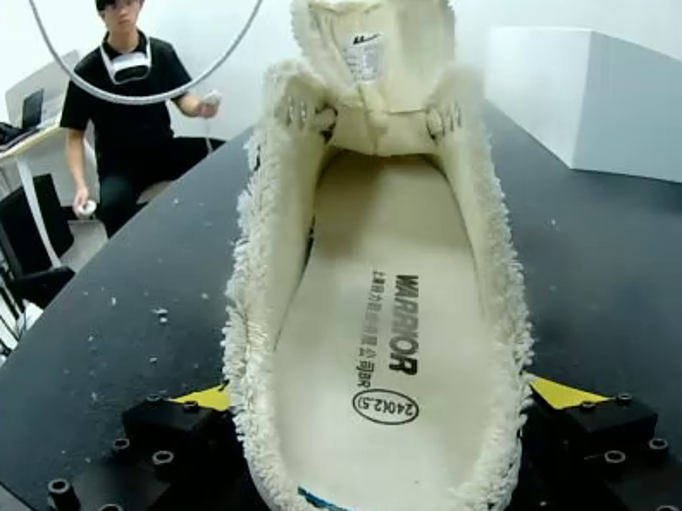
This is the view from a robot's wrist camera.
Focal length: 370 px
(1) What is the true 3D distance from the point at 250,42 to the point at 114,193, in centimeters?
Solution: 92.6 centimeters.
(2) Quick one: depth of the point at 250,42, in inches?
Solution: 56.9 inches.
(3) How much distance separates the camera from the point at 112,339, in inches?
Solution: 6.0 inches.
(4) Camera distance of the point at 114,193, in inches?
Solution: 41.6 inches.
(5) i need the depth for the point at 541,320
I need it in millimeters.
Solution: 144 millimeters.
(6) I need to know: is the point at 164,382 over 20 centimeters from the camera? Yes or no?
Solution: No.
